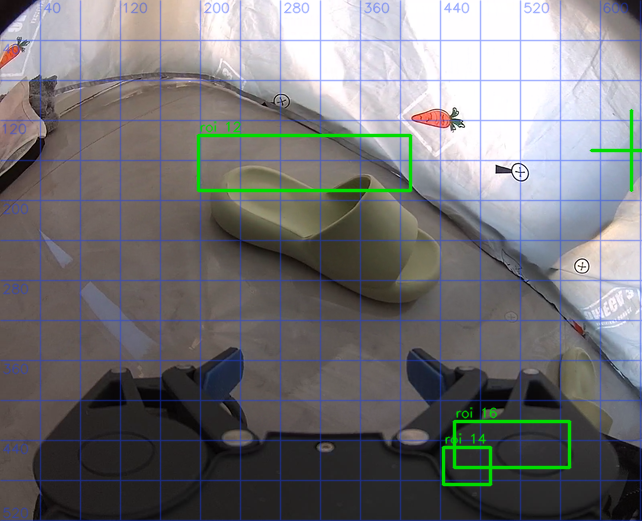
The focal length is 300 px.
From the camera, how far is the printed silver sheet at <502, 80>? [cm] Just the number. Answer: 27
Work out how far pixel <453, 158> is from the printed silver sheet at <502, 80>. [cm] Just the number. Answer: 14
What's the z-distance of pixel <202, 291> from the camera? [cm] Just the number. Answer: 25
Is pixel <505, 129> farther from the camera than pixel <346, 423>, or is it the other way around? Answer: pixel <505, 129>
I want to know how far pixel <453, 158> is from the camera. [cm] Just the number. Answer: 38
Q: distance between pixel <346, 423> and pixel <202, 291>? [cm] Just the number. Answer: 17
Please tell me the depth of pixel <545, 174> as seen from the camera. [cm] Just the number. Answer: 32
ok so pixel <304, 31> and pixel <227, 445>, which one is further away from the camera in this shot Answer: pixel <304, 31>
